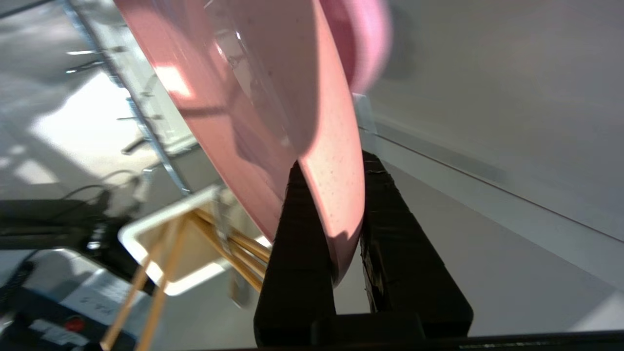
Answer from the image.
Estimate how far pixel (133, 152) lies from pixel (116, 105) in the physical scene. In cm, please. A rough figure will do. About 10 cm apart.
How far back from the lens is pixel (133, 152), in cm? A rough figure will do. Somewhere near 65 cm.
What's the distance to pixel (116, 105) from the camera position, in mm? Somewhere near 612 mm.
